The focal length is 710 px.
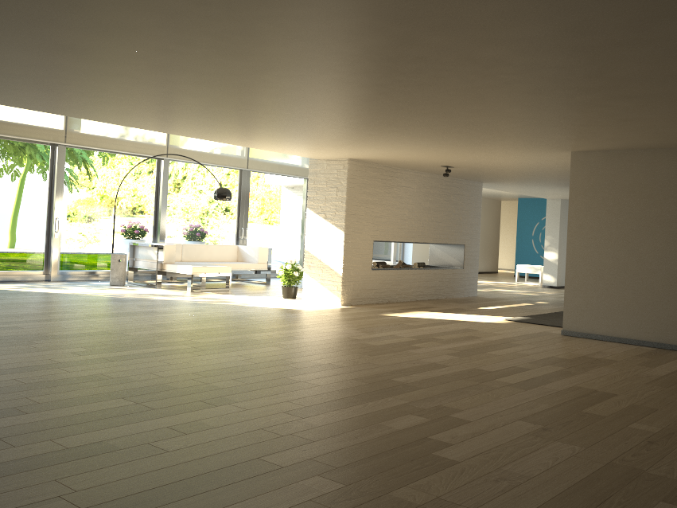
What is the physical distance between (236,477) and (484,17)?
2218 mm

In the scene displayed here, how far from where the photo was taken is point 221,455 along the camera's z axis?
9.77 feet

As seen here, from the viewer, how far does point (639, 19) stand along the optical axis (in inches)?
121

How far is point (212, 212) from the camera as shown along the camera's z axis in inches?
505

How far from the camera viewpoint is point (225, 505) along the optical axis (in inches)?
96.8

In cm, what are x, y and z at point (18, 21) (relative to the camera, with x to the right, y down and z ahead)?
(-163, -119, 352)

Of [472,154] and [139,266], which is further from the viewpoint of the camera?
[139,266]

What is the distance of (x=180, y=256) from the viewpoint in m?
11.4

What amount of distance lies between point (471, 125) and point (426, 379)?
7.95 ft

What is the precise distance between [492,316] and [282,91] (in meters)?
5.10

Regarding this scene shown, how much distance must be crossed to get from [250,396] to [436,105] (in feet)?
8.56

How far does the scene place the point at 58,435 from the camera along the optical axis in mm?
3124

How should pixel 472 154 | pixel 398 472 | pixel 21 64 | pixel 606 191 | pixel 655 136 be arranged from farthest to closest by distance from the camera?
pixel 472 154 > pixel 606 191 > pixel 655 136 > pixel 21 64 > pixel 398 472

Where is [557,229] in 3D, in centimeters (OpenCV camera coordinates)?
(475, -53, 1546)

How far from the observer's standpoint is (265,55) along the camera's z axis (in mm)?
3996

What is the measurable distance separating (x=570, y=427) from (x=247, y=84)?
2973 millimetres

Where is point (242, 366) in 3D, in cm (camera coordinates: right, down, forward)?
(-67, 78, 490)

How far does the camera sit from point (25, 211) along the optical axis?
10.3 metres

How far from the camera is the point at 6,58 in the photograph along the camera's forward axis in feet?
14.3

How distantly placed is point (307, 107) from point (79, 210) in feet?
21.2

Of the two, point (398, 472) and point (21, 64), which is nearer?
point (398, 472)

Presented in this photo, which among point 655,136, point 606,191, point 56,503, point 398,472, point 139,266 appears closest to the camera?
point 56,503

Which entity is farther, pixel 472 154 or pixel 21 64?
pixel 472 154
